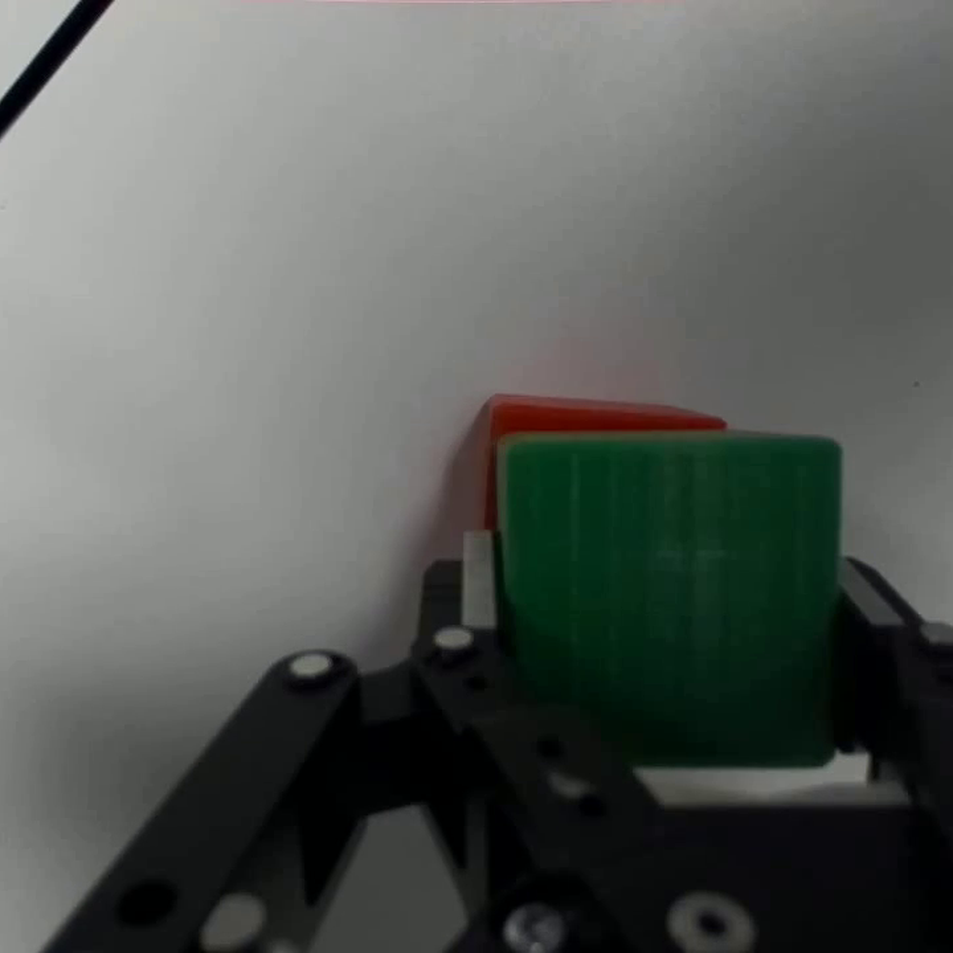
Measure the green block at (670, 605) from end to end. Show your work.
Actual span ≈ 5.1 cm
Edge pixels: (670, 434), (670, 764)
Span in pixels = 764 - 434 = 330 px
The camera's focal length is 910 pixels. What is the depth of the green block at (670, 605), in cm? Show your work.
Distance from the camera = focal length × actual span / span in pixels = 910 × 5.1 / 330 = 14.1 cm
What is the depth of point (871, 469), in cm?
23.9
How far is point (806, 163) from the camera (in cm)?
22.8
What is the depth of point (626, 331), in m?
0.235
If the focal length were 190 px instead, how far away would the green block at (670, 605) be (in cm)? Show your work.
Distance from the camera = focal length × actual span / span in pixels = 190 × 5.1 / 330 = 2.9 cm
